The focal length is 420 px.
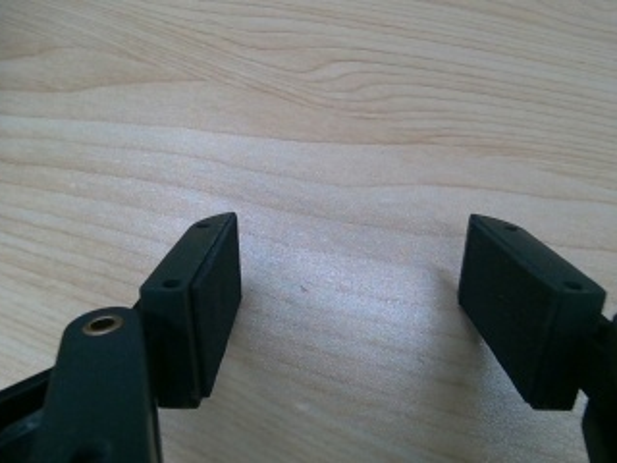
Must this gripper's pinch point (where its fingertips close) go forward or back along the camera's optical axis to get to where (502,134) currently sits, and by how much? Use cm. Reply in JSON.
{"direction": "forward", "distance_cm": 1.9}

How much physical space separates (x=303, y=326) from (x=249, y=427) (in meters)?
0.03

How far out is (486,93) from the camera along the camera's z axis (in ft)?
0.46

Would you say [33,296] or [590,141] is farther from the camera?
[590,141]

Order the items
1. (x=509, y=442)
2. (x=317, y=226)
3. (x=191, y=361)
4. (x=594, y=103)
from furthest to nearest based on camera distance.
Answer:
(x=594, y=103), (x=317, y=226), (x=509, y=442), (x=191, y=361)

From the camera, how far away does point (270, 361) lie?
0.10 m

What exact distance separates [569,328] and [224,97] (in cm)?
12.0

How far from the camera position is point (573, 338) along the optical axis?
2.64 inches

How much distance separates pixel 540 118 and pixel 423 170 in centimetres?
4.6

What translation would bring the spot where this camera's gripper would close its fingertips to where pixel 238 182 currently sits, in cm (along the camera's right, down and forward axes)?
(-3.2, -2.3, 1.3)

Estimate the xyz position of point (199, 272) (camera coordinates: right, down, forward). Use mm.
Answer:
(-18, 7, 70)

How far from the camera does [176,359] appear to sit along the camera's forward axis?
6.7 centimetres

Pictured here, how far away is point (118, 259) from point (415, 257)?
0.08 m

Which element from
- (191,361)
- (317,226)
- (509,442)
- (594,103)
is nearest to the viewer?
(191,361)

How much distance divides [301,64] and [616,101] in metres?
0.11

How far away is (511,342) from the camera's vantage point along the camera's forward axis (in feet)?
0.25

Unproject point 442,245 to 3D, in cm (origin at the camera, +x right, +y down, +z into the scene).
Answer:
(3.6, 0.4, 11.3)

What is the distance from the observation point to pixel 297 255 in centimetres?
11.3

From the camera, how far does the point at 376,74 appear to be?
0.477ft

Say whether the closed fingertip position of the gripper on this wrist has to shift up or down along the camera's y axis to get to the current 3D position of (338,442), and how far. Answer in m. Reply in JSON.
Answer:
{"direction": "down", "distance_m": 0.037}

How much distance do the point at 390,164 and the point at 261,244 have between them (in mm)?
46

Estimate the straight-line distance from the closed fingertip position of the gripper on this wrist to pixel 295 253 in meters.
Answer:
0.01

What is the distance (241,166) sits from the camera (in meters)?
0.13

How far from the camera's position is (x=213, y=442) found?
0.299 feet

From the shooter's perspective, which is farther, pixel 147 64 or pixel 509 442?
pixel 147 64

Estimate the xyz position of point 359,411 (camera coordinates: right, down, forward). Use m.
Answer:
(0.012, 0.041, 0.093)
